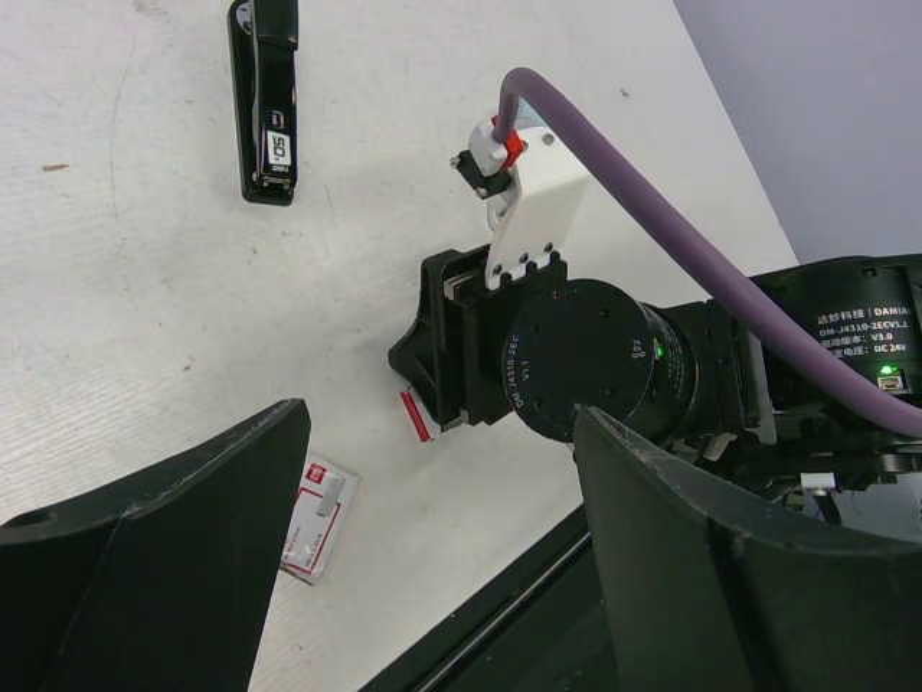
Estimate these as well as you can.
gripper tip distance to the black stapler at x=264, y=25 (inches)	12.1
